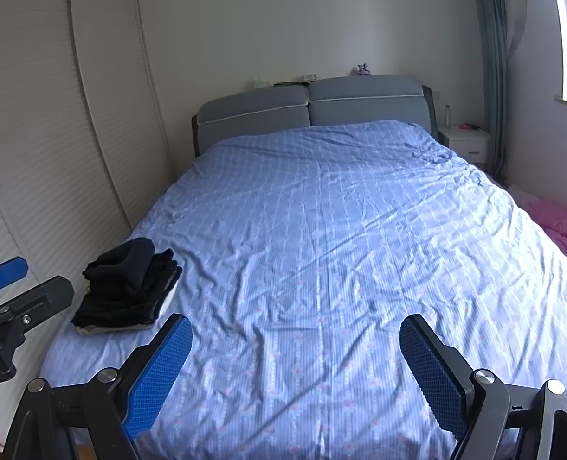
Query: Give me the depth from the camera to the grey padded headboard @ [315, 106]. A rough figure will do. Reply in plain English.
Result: The camera is 7 feet from the grey padded headboard @ [315, 106].
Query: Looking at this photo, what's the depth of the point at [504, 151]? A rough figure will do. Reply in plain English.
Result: The depth is 6 feet.
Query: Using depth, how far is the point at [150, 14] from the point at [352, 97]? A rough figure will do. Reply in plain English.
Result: Around 7 feet.
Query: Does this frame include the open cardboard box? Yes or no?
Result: No.
